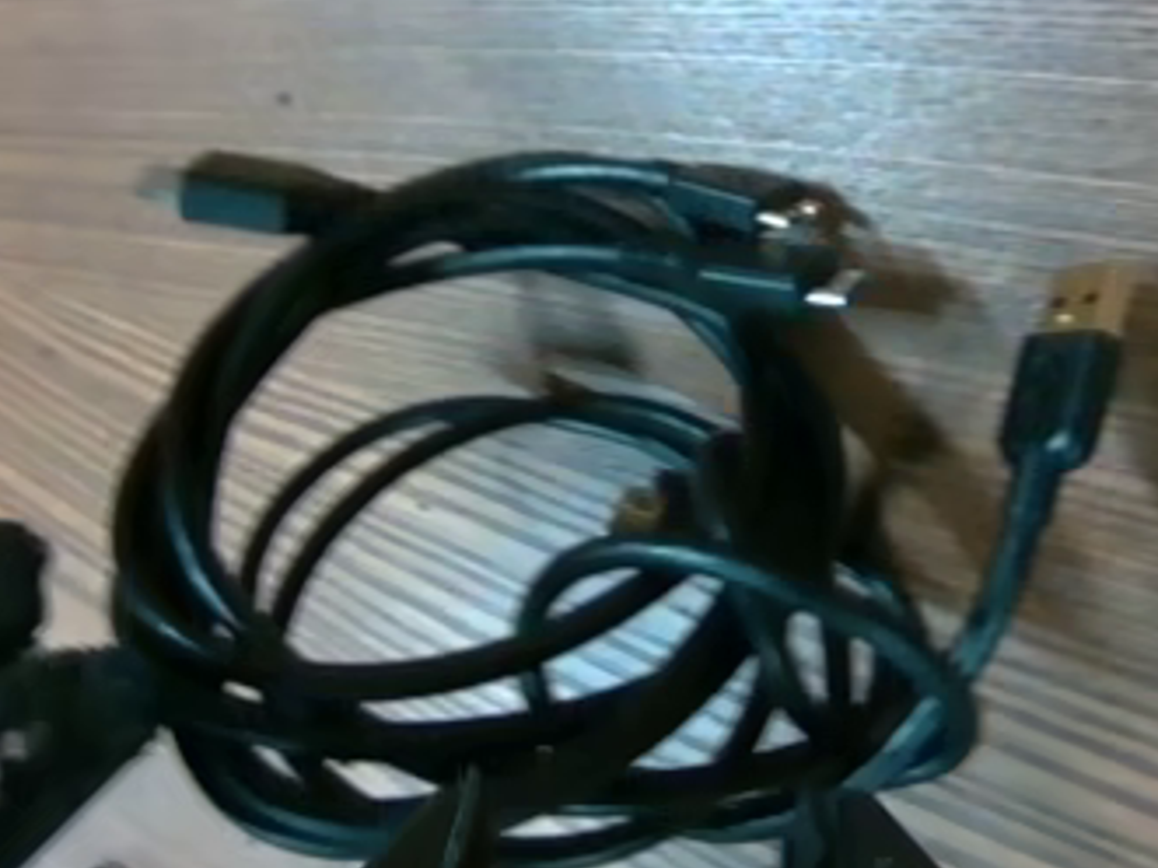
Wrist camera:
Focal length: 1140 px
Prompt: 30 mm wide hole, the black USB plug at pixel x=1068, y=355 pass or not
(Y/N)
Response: Y

